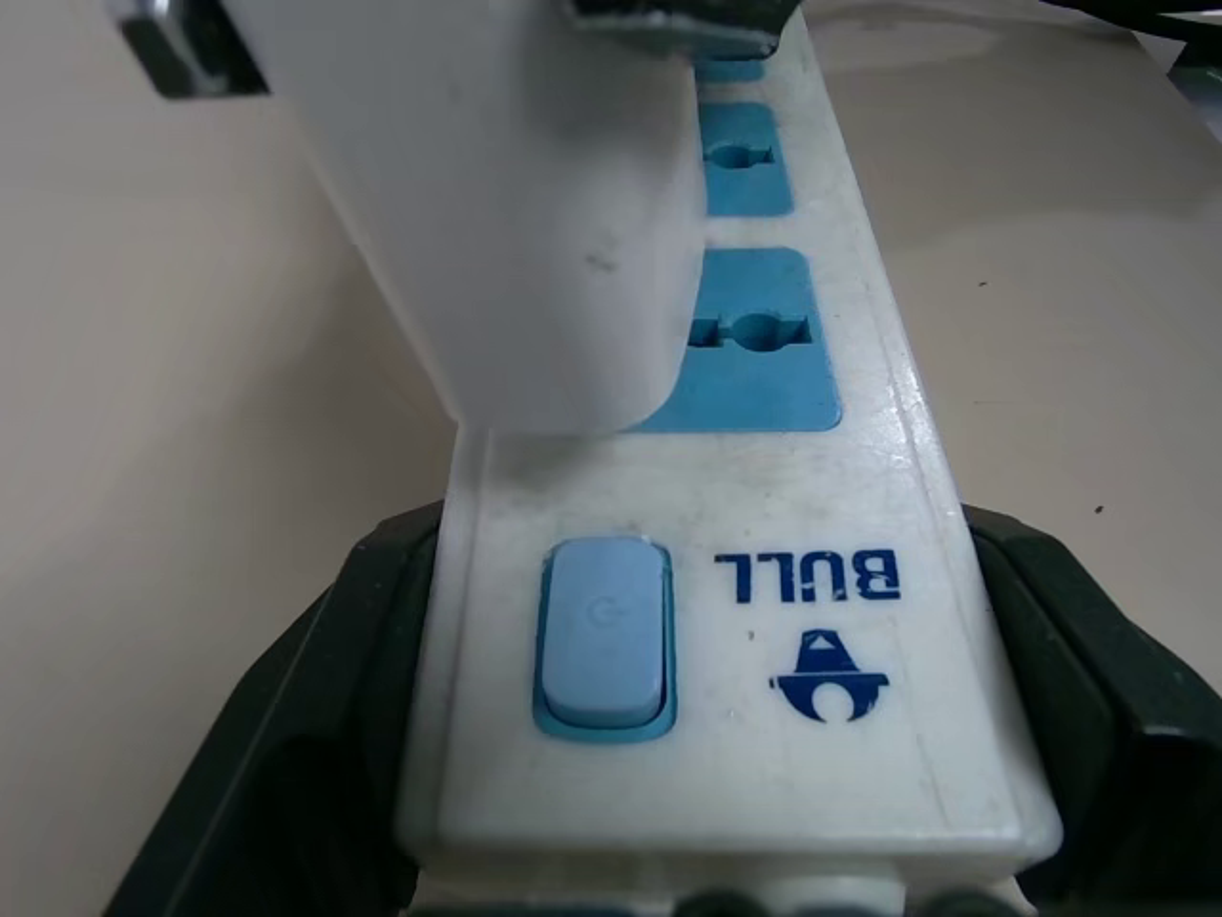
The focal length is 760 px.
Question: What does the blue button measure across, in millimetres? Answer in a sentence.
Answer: I'd put it at 11 mm.

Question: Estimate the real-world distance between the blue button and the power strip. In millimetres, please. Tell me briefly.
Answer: Close to 21 mm.

